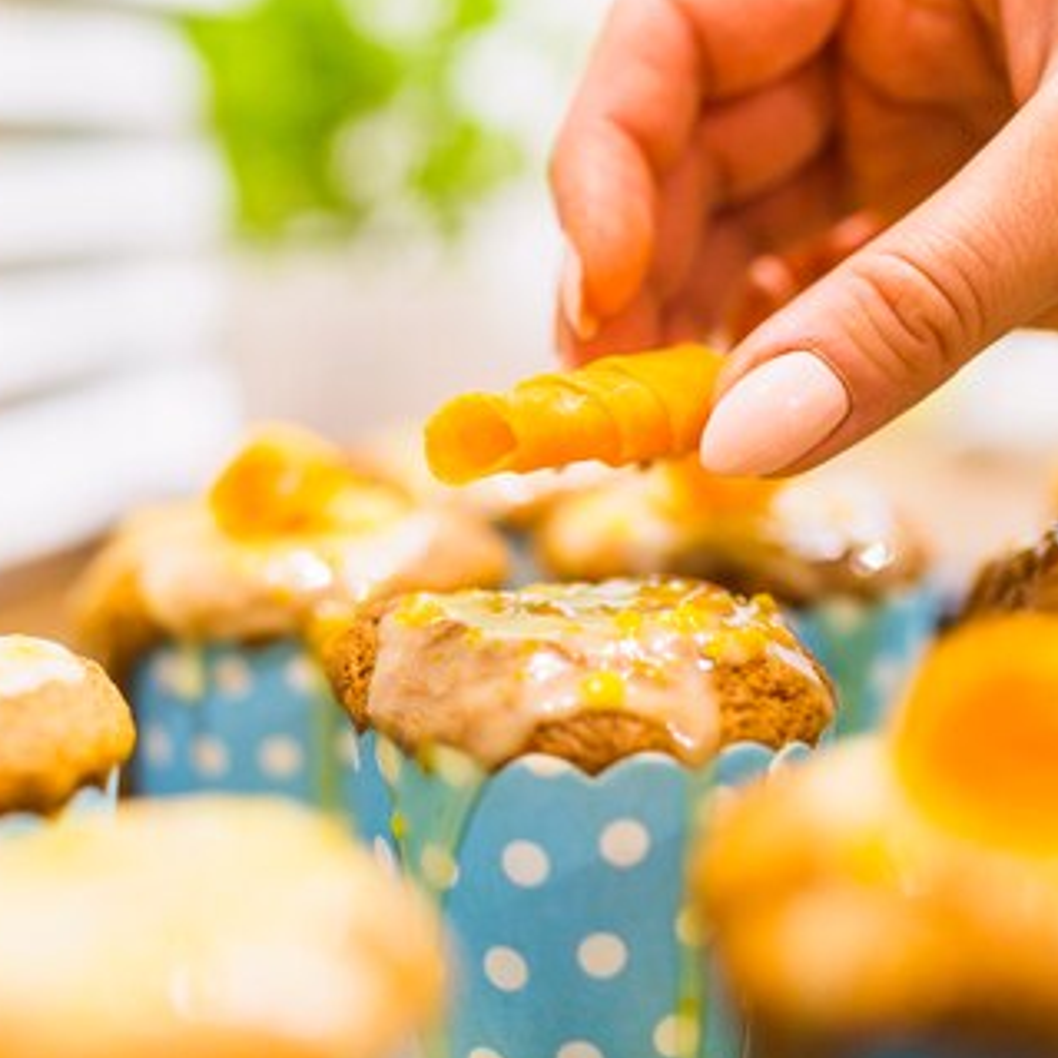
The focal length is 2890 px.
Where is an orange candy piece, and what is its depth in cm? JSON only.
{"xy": [578, 416], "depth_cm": 34.8}
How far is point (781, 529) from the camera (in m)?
0.412
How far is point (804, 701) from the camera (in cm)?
32.6
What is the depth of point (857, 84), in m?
0.454
